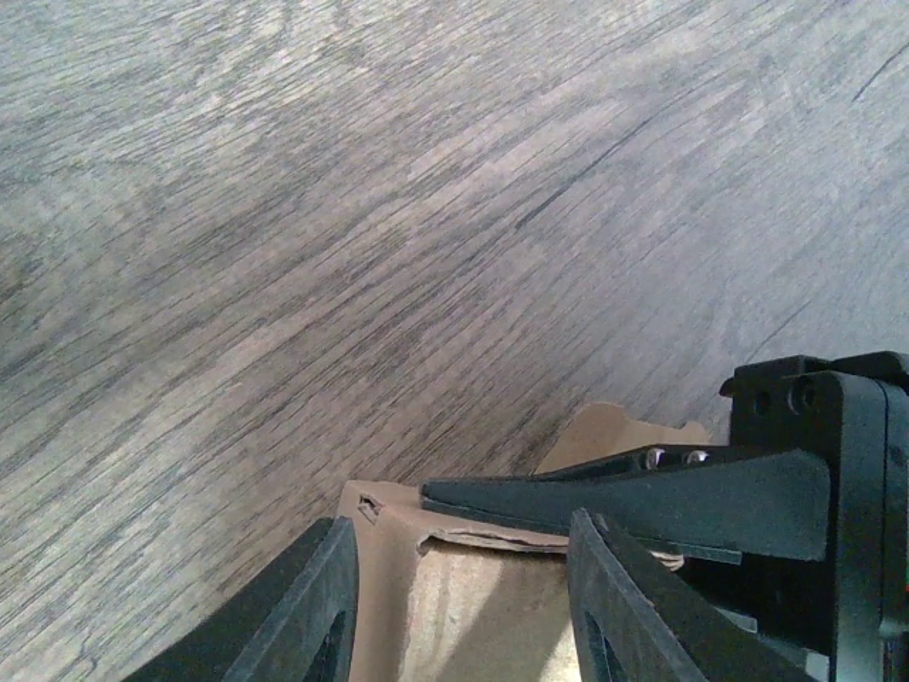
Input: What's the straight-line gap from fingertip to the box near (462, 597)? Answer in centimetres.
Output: 1.2 centimeters
